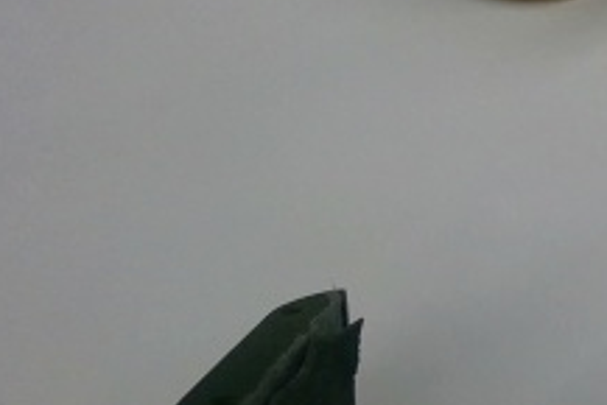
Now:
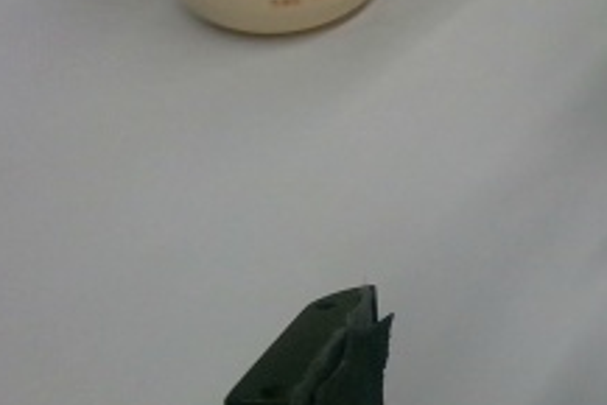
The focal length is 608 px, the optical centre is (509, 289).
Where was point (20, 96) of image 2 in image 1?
[298, 12]
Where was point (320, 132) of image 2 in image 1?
[551, 86]
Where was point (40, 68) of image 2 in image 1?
out of view
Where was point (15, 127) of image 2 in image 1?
[291, 35]
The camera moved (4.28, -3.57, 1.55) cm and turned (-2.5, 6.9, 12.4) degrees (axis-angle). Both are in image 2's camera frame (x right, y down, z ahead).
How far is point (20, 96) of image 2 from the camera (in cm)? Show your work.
Match in image 1: (298, 12)
Lens distortion: small
With the camera's turn undone = (298, 12) rotated by (2.5, -6.9, -12.4) degrees = (144, 27)
Parallax in x = 144 − 20 = 124 px
Pixels from centre = 144 − 509 = -365 px
Depth = (focal length × move right − pixels from centre × move ahead) ÷ parallax = (608 × 4.28 − (-365) × 1.55) ÷ 124 = (2602.24 − (-565.75)) ÷ 124 = 3167.99 ÷ 124 = 25.5 cm
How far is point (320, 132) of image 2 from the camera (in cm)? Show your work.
Match in image 1: (551, 86)
Lens distortion: small
With the camera's turn undone = (551, 86) rotated by (2.5, -6.9, -12.4) degrees = (430, 59)
Parallax in x = 430 − 320 = 110 px
Pixels from centre = 430 − 509 = -79 px
Depth = (focal length × move right − pixels from centre × move ahead) ÷ parallax = (608 × 4.28 − (-79) × 1.55) ÷ 110 = (2602.24 − (-122.45)) ÷ 110 = 2724.69 ÷ 110 = 24.8 cm
